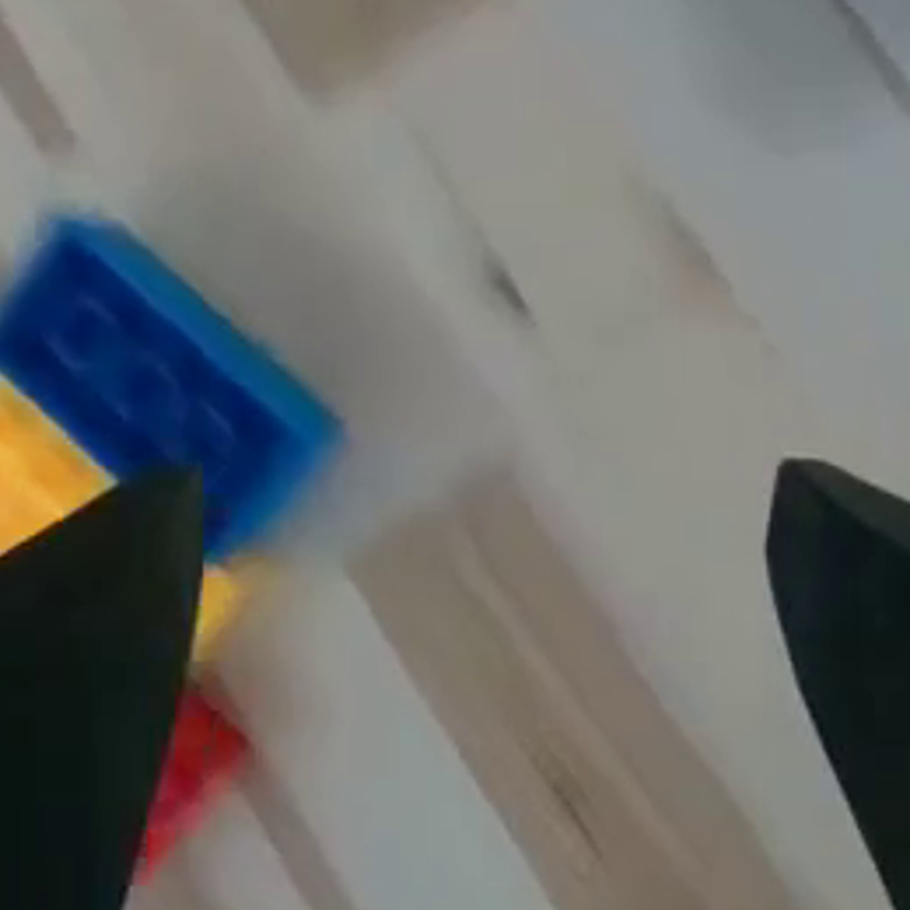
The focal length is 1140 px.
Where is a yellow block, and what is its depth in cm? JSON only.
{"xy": [8, 474], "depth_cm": 21.4}
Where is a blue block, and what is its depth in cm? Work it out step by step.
Position in the image: (166, 393)
Endpoints: (26, 271), (289, 501)
Apparent size = √((289 − 26)² + (501 − 271)²) = 349 px
Physical size ≈ 6.4 cm
Distance = focal length × physical size ÷ apparent size = 1140 × 6.4 ÷ 349 = 20.9 cm
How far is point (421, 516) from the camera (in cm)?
21.5
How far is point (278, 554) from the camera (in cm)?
22.4
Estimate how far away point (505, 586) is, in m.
0.212
